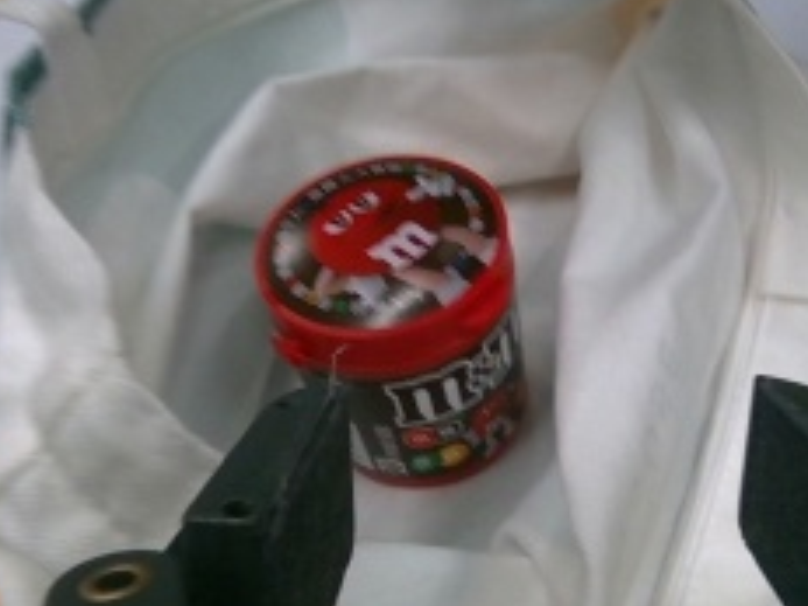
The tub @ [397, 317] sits 17.3 cm from the camera.
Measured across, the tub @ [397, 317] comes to 5.8 cm.
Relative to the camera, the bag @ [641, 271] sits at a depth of 19.8 cm.
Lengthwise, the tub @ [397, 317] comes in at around 9.2 cm.
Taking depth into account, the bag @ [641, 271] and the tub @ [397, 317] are 6.8 cm apart.
